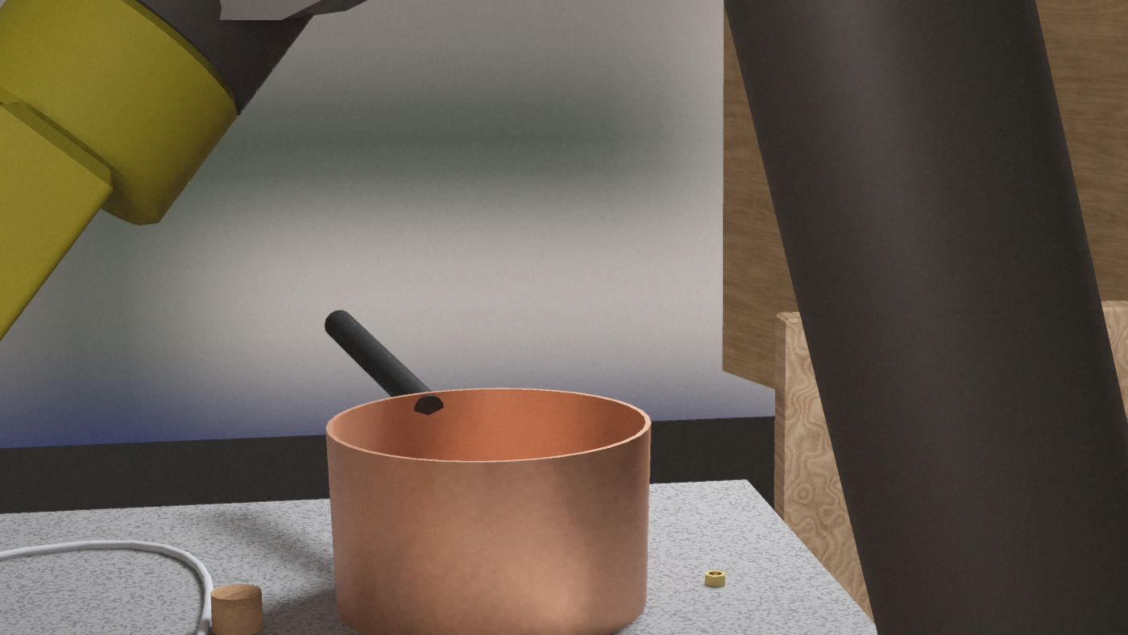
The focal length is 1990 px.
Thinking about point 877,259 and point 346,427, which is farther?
point 346,427

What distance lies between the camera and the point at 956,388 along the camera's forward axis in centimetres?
46.8

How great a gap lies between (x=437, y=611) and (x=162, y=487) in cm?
387.3

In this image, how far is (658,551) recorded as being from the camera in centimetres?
134.7

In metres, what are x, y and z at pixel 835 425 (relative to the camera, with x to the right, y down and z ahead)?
(0.068, 0.027, 0.497)

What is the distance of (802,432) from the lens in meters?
2.52

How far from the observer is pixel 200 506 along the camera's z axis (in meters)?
1.47

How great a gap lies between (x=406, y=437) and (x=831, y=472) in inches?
51.78

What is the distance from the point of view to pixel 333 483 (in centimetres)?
119.7

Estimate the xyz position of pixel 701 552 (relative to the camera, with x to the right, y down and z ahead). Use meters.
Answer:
(0.093, 0.159, 1.344)

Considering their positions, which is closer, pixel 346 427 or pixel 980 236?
pixel 980 236

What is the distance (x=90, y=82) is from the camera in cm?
54.5

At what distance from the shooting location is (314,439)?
211.77 inches

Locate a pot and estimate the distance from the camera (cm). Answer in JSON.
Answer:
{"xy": [484, 515], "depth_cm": 113.4}

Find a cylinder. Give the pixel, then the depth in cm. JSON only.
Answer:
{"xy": [236, 609], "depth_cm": 118.2}

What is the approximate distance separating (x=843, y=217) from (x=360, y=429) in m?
0.83

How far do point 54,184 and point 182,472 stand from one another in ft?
15.13

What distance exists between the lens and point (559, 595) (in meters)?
1.15

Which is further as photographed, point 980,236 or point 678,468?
point 678,468
